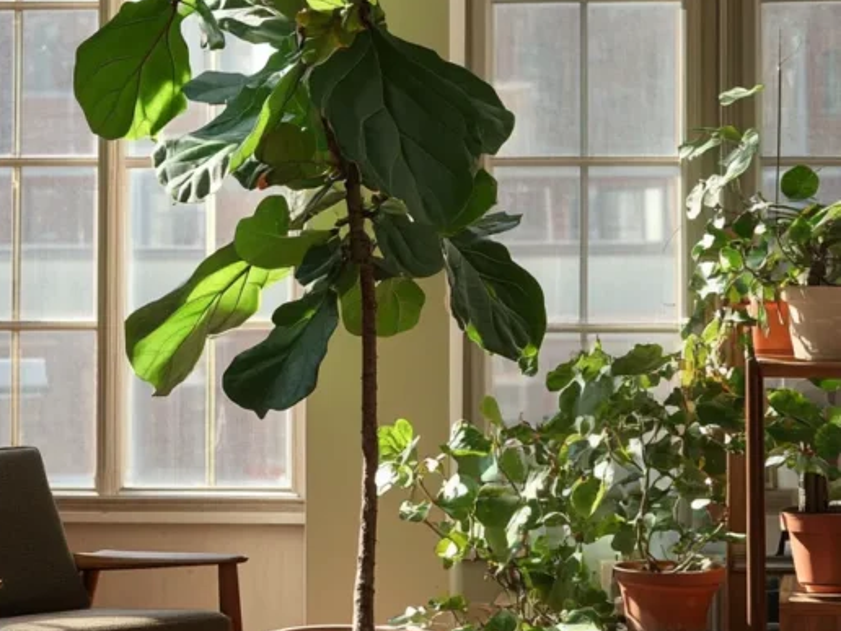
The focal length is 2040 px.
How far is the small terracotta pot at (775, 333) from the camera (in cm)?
460.9
